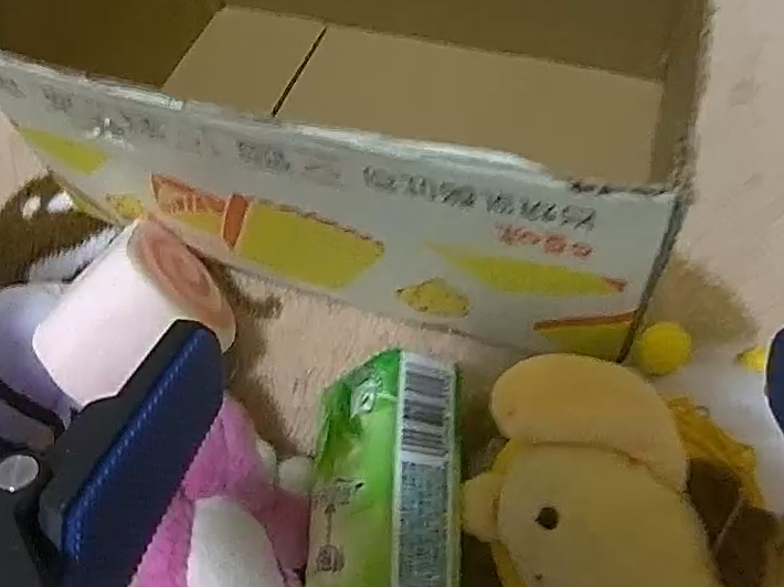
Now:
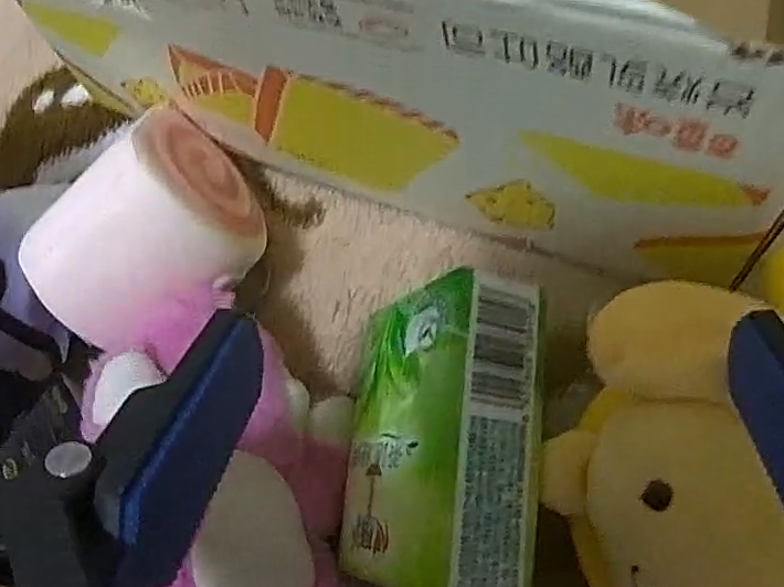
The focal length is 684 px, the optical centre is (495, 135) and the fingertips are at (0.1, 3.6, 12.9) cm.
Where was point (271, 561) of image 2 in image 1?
[250, 585]
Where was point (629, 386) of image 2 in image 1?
[523, 435]
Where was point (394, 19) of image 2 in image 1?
[329, 165]
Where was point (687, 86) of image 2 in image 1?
[544, 210]
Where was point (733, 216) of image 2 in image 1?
[606, 301]
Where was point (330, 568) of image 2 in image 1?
out of view
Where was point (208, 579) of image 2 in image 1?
out of view
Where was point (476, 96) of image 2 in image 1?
[394, 218]
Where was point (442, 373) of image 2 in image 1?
[379, 430]
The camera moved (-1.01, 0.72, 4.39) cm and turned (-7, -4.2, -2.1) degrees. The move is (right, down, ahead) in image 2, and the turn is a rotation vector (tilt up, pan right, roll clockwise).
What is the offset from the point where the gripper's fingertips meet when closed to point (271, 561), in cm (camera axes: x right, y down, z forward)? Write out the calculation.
In image 1: (250, 585)
Lens distortion: too large to triangulate
Estimated depth ≈ 12.8 cm
Right of the camera ≈ -5.1 cm
Down from the camera ≈ 9.7 cm
From the fingertips = (right, down, depth) - fingertips = (-5.1, 9.7, 12.8) - (0.1, 3.6, 12.9) = (-5.2, 6.1, -0.1) cm
If I closed now, would that point be between the fingertips? no
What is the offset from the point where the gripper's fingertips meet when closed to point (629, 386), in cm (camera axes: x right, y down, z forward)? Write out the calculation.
In image 1: (523, 435)
Lens distortion: too large to triangulate
Estimated depth ≈ 12.8 cm
Right of the camera ≈ 2.7 cm
Down from the camera ≈ 5.0 cm
From the fingertips = (right, down, depth) - fingertips = (2.7, 5.0, 12.8) - (0.1, 3.6, 12.9) = (2.6, 1.4, -0.1) cm
If I closed now, would that point be between the fingertips? maybe
